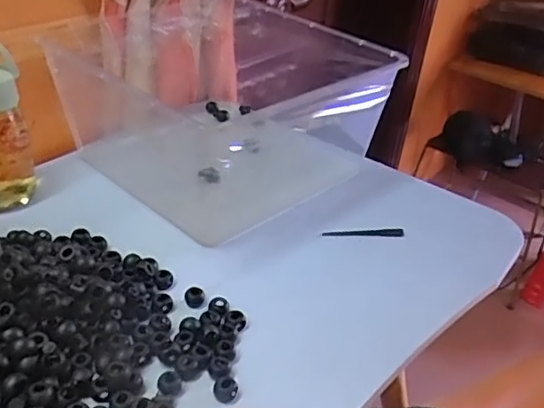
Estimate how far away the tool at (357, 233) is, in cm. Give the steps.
Edges: (322, 232), (404, 232)
True size across the view ~ 8.7 cm
Apparent size = 404 - 322 = 82 px
Focal length ~ 590 px
Distance = focal length * true size / apparent size = 590 * 8.7 / 82 = 62.6 cm
